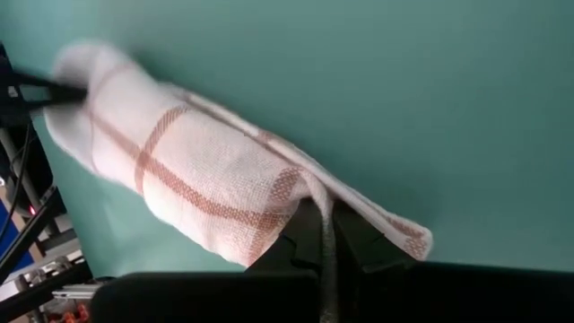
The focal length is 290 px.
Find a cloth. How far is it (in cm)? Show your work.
Location: (221, 178)
Edge pixels: (196, 241), (258, 127)
Size in the image = sqrt((258 - 196)^2 + (241 - 127)^2) = 130 px
Physical size: about 6.0 cm
Depth = focal length * physical size / size in the image = 290 * 6.0 / 130 = 13.4 cm
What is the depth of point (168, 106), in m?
0.152
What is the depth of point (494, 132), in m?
0.077
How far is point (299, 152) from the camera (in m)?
0.116
